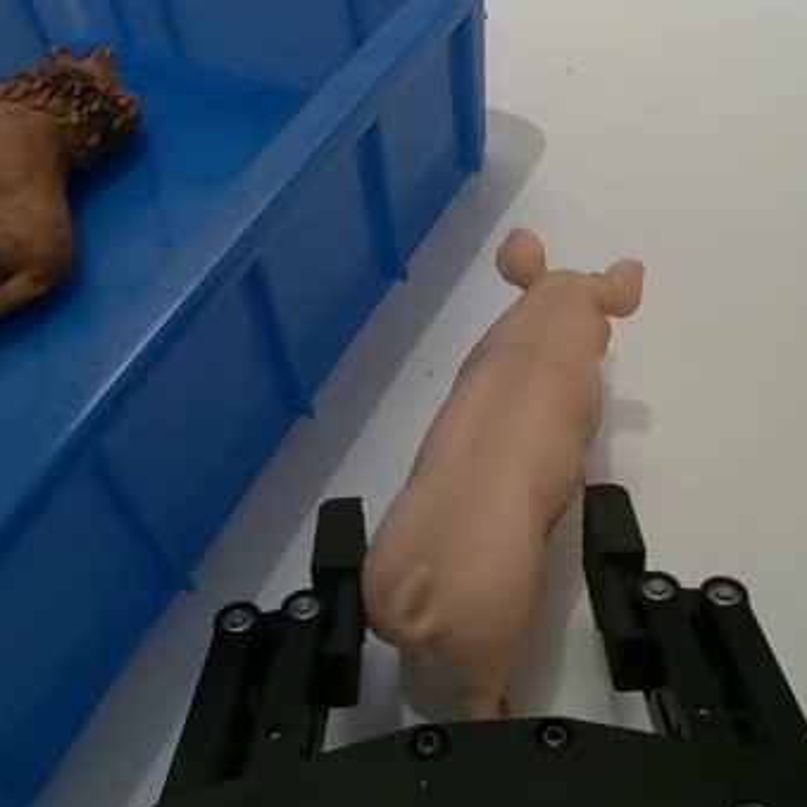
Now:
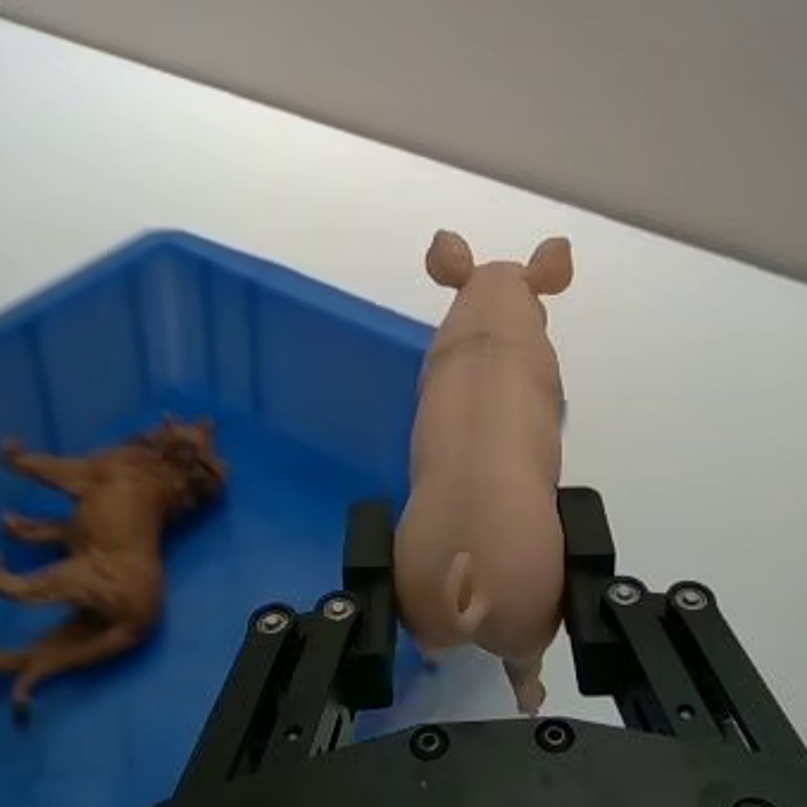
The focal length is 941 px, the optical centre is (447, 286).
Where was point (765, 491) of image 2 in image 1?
[798, 50]
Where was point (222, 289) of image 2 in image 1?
out of view
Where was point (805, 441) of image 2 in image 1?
out of view
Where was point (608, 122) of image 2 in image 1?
out of view
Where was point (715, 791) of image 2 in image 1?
on the gripper
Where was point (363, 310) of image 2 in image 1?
out of view
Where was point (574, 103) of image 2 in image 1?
out of view
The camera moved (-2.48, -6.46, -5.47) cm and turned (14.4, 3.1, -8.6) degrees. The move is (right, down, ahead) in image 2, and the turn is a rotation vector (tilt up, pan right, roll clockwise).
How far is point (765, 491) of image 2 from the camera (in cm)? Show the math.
Match in image 1: (798, 50)
Lens distortion: small
Corrected for the turn = (798, 50) rotated by (-14.4, -3.1, 8.6) degrees = (746, 341)
Shift in y = 341 - 491 = -150 px
Pixels from centre = 341 - 286 = 55 px
Depth = (focal length · move down - pixels from centre · move ahead) / shift = (941 · (-6.46) - 55 · (-5.47)) / (-150) = (-6078.86 - (-300.85)) / (-150) = -5778.01 / (-150) = 38.5 cm
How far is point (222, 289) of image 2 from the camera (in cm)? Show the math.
Match in image 1: out of view, so can't triangulate
Depth by eye ≈ 35.5 cm
